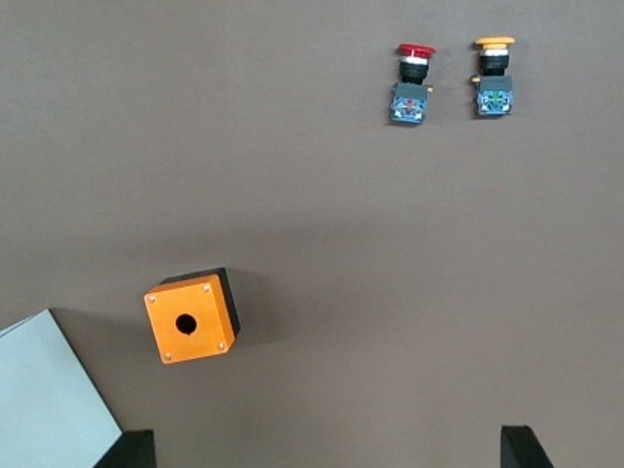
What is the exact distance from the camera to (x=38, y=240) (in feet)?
2.233

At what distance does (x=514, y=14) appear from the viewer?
1.886 ft

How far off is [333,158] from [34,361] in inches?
14.68

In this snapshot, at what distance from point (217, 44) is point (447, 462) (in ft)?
1.775

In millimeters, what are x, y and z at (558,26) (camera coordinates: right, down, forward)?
(252, -213, 573)

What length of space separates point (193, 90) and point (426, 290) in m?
0.331

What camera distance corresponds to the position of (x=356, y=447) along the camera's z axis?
696 millimetres

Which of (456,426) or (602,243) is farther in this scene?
(456,426)

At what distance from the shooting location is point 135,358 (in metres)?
0.698

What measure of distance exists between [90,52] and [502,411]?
0.604 metres

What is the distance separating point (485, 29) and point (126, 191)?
0.419 meters

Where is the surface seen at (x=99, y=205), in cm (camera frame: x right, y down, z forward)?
(-23.1, -3.2, 66.5)

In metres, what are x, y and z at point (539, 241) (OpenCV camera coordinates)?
(0.250, 0.008, 0.622)

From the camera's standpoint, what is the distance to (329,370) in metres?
0.679

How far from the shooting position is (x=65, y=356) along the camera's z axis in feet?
2.229

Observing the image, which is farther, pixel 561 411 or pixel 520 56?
pixel 561 411

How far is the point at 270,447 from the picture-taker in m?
0.707

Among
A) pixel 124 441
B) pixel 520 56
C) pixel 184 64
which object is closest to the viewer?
pixel 124 441

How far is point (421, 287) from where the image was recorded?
25.48 inches

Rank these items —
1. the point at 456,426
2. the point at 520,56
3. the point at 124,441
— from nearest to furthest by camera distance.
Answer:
the point at 124,441
the point at 520,56
the point at 456,426

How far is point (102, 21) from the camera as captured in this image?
0.623 m

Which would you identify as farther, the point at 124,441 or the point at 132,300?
the point at 132,300

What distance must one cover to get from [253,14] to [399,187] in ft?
0.766
